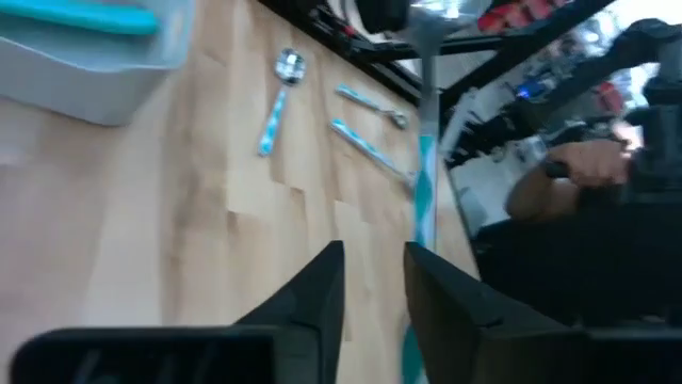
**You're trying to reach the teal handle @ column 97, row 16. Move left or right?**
Left.

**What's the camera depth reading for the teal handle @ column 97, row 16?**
25.0 centimetres.

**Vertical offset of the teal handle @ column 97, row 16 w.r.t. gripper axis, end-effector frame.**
9.3 centimetres up.

